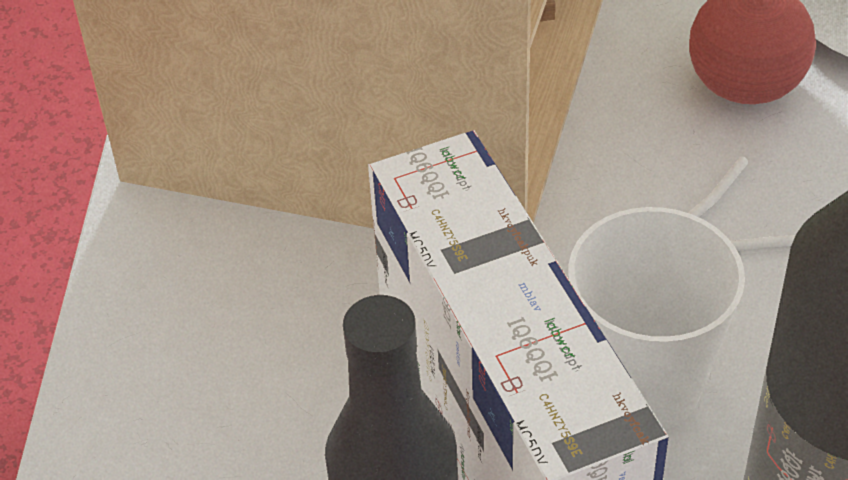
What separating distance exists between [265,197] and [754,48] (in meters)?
0.318

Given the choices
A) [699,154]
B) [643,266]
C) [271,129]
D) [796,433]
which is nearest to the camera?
[796,433]

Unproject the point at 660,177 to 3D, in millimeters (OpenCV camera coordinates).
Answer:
(149, -39, 1033)

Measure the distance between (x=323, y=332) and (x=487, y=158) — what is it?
18.5cm

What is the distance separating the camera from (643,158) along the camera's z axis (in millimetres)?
1045

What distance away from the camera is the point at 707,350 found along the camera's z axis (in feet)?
2.779

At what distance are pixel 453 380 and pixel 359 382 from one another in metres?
0.134

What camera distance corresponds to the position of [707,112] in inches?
42.12

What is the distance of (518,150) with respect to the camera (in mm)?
926

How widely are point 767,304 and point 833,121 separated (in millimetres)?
163

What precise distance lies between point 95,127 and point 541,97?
41.45 inches

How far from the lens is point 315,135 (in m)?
0.964

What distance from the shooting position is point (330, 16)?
0.889 meters

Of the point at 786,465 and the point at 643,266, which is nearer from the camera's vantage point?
the point at 786,465

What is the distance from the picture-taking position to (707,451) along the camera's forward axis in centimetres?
89.7

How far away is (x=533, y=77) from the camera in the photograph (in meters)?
1.088

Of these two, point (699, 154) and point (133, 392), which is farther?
point (699, 154)

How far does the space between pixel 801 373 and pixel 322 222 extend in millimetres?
402

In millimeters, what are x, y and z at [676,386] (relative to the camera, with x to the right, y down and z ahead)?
(134, 78, 866)

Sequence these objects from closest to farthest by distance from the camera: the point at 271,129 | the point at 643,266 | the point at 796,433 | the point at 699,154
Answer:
the point at 796,433 → the point at 643,266 → the point at 271,129 → the point at 699,154

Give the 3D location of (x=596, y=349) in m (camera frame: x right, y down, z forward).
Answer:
(0.079, 0.050, 0.750)

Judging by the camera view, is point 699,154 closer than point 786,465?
No

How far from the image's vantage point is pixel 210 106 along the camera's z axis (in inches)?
38.20
